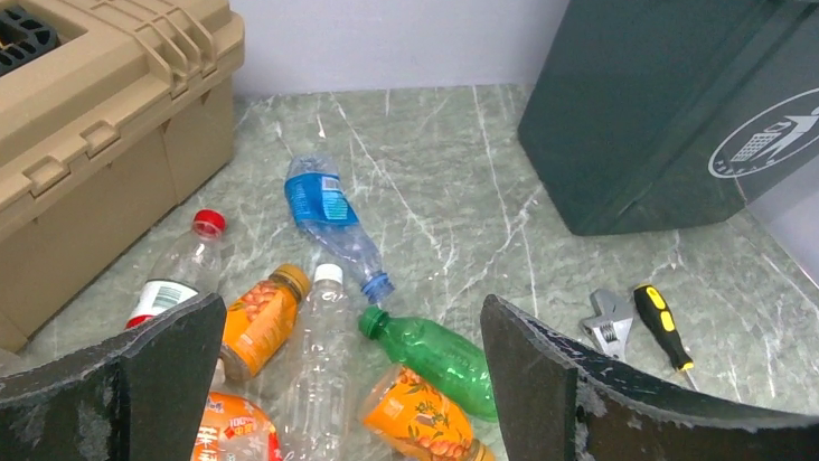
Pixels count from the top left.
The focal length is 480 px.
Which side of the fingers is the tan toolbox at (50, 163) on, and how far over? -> Left by 227 millimetres
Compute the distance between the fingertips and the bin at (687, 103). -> 436 millimetres
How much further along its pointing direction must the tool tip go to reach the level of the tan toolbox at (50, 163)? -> 180 millimetres
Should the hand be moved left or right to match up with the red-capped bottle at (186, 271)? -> Left
